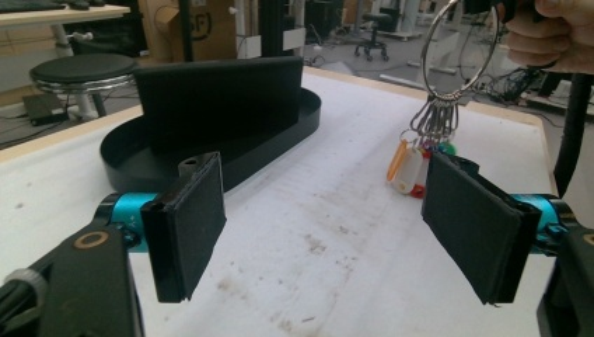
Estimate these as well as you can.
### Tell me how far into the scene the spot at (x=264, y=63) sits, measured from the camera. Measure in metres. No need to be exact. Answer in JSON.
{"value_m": 0.35}

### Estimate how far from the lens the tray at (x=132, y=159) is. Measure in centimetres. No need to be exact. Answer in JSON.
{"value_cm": 33}

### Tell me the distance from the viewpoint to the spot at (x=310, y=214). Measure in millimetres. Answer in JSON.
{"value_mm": 270}

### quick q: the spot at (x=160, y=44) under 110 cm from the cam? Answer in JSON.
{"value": false}

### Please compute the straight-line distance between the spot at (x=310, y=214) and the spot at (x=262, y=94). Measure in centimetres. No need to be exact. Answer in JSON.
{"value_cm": 17}

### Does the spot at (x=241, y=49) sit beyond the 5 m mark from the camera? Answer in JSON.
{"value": false}

